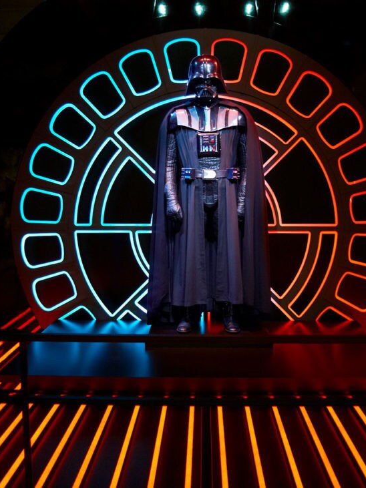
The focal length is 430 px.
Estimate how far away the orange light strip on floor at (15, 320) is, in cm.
434.8
